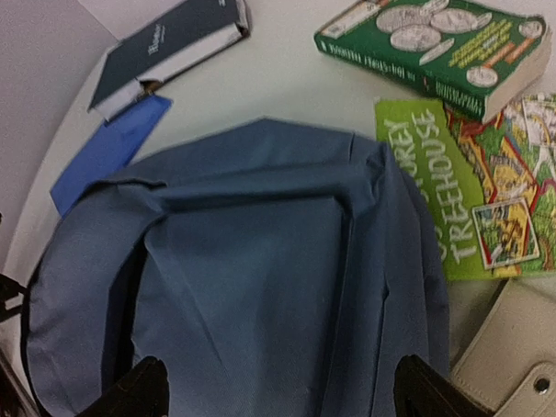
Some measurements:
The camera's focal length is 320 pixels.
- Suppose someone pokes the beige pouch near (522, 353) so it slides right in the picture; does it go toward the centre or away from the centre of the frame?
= away from the centre
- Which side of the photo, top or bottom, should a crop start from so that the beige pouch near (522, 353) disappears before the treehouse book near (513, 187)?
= bottom
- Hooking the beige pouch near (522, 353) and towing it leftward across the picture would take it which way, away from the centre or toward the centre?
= toward the centre
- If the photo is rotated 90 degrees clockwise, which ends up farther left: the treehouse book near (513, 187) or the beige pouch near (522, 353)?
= the beige pouch
